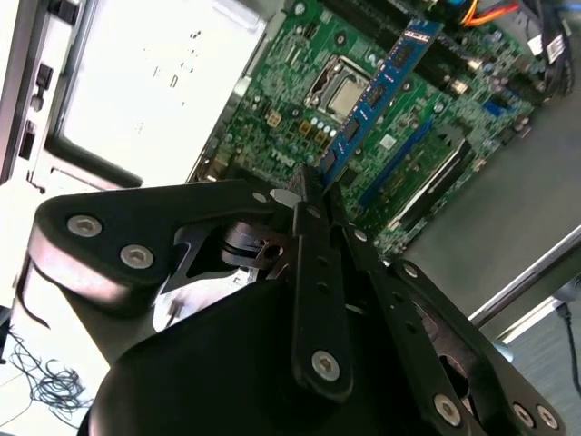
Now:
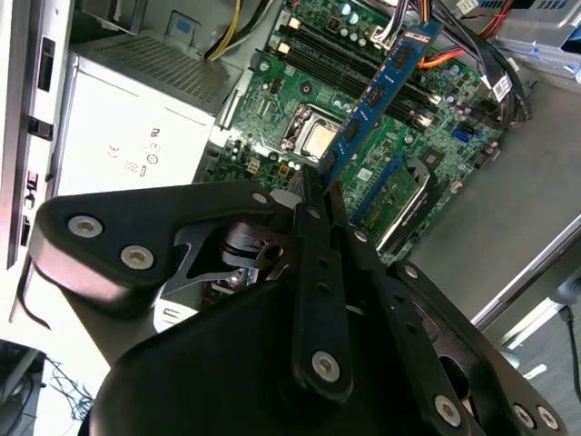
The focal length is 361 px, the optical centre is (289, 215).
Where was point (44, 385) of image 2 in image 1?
[3, 361]
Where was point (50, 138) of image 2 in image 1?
[72, 23]
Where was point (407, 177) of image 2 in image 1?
[437, 143]
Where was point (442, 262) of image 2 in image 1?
[459, 240]
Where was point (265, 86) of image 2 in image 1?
[299, 30]
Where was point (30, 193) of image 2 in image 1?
[39, 91]
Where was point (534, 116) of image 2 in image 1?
[573, 91]
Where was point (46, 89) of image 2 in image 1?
out of view
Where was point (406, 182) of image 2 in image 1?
[436, 147]
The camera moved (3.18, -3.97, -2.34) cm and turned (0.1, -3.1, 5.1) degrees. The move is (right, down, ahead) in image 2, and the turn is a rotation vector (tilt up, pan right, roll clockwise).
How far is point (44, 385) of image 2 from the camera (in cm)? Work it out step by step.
Match in image 1: (3, 361)
Lens distortion: small
Without the rotation = (3, 361) rotated by (-0.1, 3.1, -5.1) degrees = (47, 379)
Shift in y = 379 - 385 = -6 px, too small to triangulate
Estimated depth ≈ 168.6 cm
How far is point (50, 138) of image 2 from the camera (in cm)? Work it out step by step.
Match in image 1: (72, 23)
Lens distortion: small
Without the rotation = (72, 23) rotated by (-0.1, 3.1, -5.1) degrees = (82, 48)
Shift in y = 48 - 138 = -90 px
Pixels from centre = 48 - 215 = -167 px
Depth = (focal length * move down - pixels from centre * move ahead) / shift = (361 * (-3.97) - (-167) * (-2.34)) / (-90) = (-1433.17 - 390.78) / (-90) = -1823.95 / (-90) = 20.3 cm
